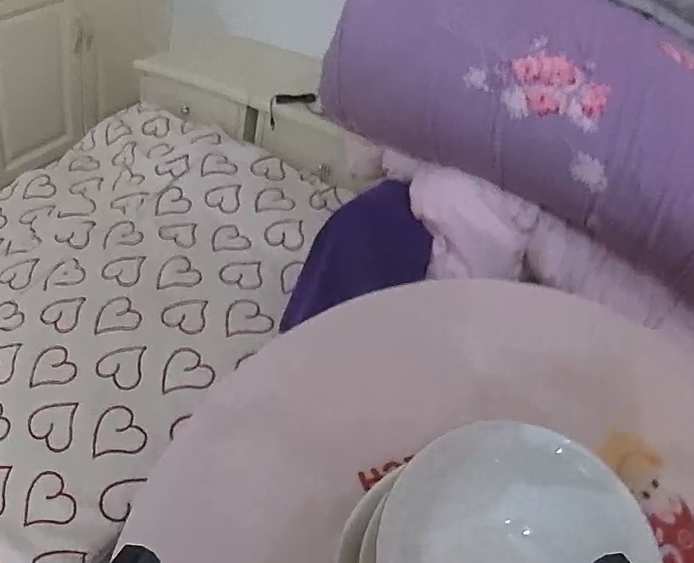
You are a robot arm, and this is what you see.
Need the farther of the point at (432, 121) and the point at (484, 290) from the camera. the point at (432, 121)
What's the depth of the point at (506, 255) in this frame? 68.3 cm
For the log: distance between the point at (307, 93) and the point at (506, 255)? 83.1 cm
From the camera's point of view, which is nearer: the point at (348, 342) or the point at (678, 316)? the point at (348, 342)
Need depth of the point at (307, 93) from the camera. 129.0 cm
